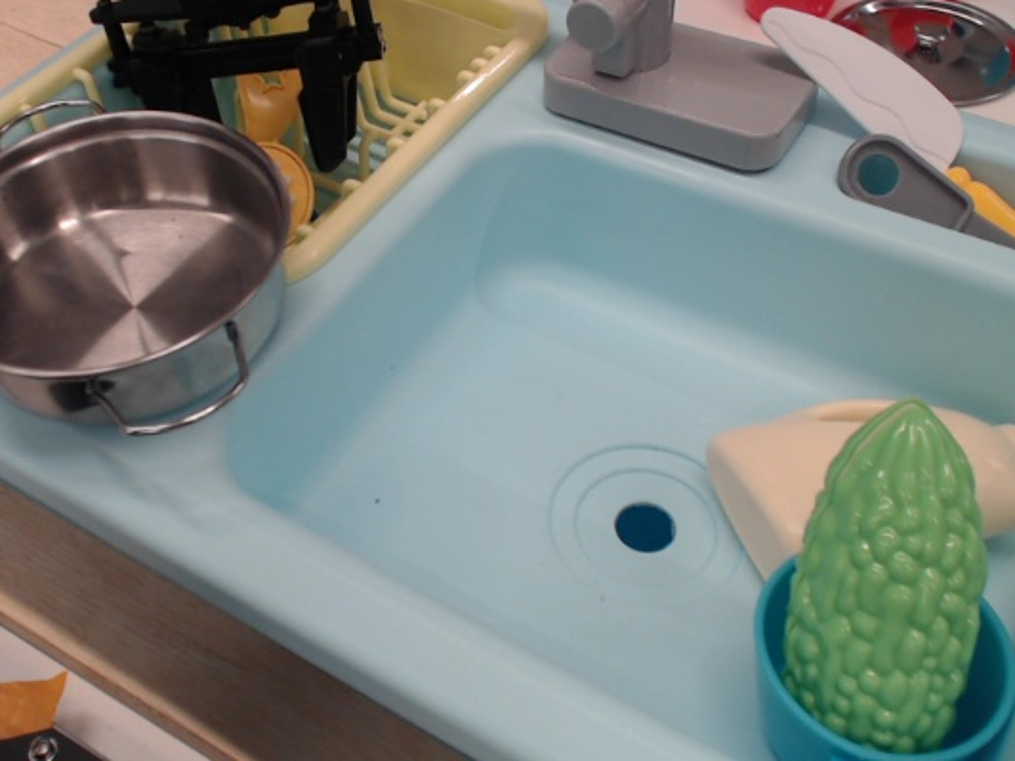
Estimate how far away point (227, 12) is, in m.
0.396
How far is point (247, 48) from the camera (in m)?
0.412
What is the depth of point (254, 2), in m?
0.395
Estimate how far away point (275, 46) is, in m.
0.410
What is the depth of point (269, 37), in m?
0.416
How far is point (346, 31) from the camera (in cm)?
40.9
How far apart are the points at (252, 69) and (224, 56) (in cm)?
1.1
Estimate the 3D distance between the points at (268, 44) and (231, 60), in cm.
1.5
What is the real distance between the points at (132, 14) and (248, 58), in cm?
4.2
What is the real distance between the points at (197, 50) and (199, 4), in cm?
2.2
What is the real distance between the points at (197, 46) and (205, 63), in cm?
0.8
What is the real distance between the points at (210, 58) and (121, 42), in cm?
3.4
